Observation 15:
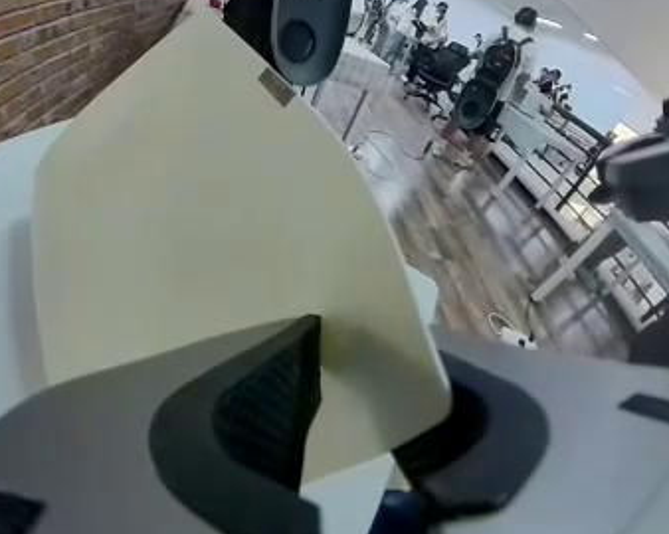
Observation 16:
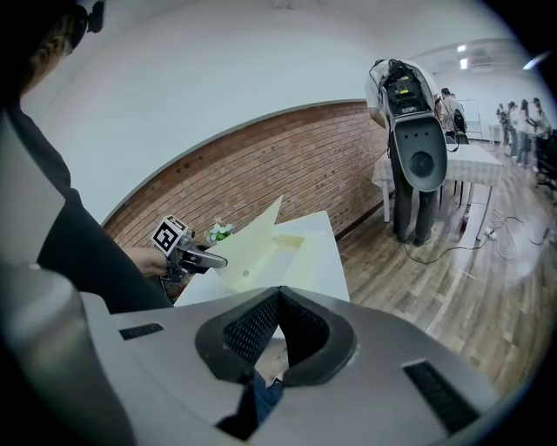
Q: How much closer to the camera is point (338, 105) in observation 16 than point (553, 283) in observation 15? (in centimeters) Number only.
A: 60
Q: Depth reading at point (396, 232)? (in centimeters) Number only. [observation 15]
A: 177
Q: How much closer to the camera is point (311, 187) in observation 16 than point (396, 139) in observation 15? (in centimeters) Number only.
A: 149
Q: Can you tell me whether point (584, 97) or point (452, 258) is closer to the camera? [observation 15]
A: point (452, 258)
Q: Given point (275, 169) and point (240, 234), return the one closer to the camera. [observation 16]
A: point (240, 234)
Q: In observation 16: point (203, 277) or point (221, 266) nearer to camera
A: point (221, 266)
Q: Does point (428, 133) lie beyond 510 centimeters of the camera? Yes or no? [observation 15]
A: no
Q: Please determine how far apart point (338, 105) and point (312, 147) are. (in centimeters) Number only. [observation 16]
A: 62
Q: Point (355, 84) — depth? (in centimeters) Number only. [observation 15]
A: 152
